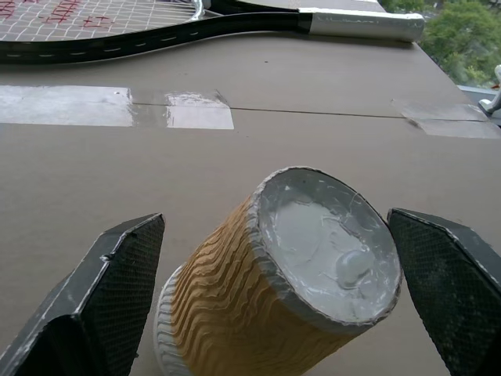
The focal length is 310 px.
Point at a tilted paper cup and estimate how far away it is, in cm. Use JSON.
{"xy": [290, 291], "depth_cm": 7.2}
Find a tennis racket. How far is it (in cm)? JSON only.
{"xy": [236, 23], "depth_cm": 34.9}
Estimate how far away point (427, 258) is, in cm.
8.0
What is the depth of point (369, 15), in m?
0.398
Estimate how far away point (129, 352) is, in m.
0.072
